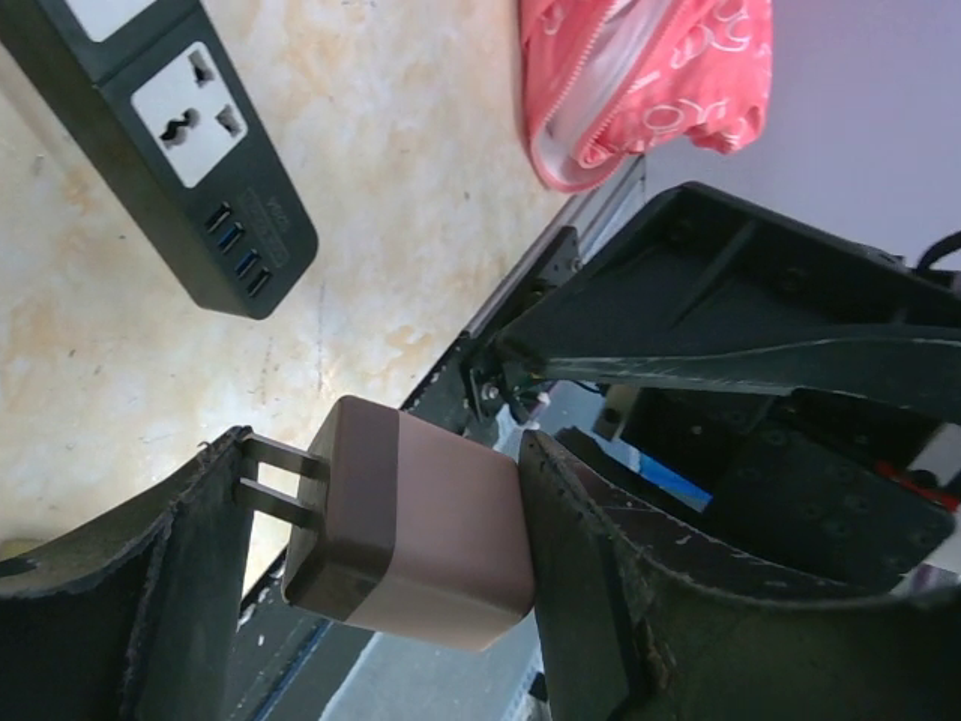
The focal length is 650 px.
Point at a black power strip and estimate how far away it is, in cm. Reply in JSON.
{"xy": [135, 81], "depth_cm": 18.9}
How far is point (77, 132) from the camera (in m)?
0.202
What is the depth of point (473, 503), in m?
0.133
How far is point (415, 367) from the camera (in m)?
0.412
